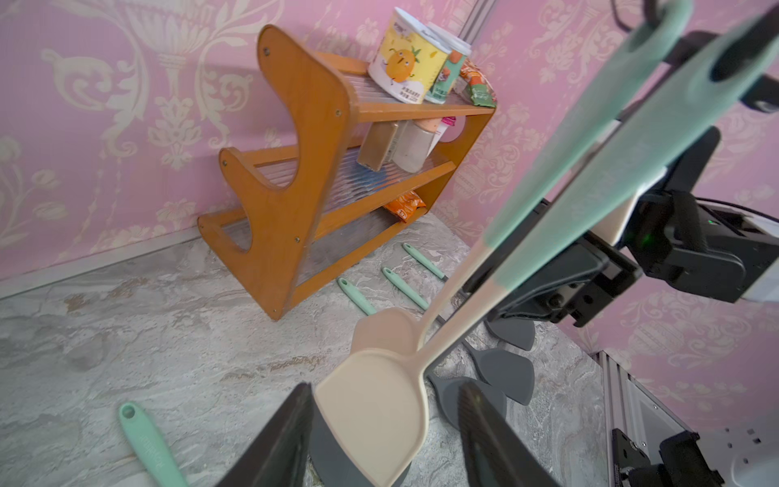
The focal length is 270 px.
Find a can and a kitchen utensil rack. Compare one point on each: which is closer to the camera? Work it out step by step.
Can: at (407, 63), depth: about 28.8 cm
Kitchen utensil rack: at (309, 197), depth: about 25.6 cm
Comparison: 25.6 < 28.8
Answer: kitchen utensil rack
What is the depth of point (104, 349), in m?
0.28
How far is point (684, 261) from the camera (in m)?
0.22
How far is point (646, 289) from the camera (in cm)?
62.0
